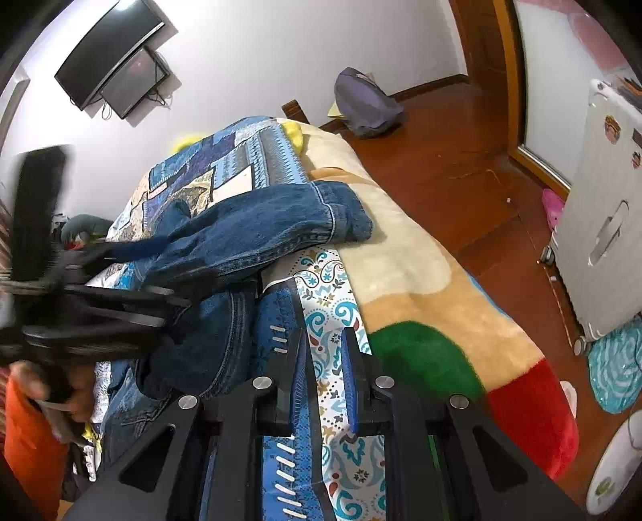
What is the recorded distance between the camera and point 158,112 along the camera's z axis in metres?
1.01

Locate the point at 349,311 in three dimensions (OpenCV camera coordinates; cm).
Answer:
(2.0, 3.2, 19.1)

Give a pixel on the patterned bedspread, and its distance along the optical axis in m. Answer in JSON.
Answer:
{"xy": [321, 289], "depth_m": 0.210}

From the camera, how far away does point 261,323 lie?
210 millimetres

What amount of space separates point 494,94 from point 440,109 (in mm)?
549

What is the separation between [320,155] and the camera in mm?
464

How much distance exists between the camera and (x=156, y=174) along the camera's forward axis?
697mm

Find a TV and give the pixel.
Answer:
(112, 59)

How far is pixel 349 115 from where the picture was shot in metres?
1.25

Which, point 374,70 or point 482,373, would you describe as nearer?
point 482,373

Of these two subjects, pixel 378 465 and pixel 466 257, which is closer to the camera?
pixel 378 465

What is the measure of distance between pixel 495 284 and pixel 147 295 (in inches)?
32.52

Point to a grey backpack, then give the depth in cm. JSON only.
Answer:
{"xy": [365, 105], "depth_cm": 117.8}

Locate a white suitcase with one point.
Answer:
(602, 209)

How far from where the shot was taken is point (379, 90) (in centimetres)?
117.4

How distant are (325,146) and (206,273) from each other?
1.379ft

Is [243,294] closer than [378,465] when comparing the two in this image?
No

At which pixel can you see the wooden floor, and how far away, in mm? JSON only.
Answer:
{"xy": [473, 168], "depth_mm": 894}

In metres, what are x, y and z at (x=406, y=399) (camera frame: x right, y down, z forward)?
(0.027, 0.042, 0.068)

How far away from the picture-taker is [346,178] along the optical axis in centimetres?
32.7

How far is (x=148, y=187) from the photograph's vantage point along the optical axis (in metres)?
0.68

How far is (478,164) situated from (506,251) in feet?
1.59
